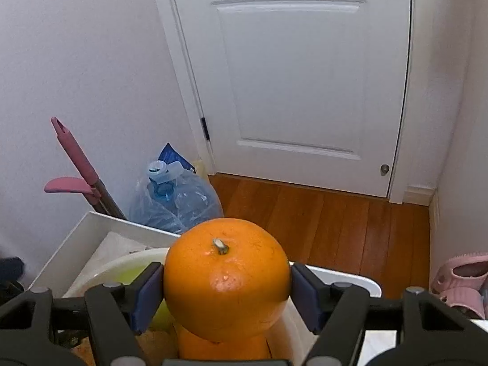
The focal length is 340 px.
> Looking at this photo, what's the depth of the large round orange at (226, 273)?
It's 114mm away.
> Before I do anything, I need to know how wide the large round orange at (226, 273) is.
Around 48mm, I'd say.
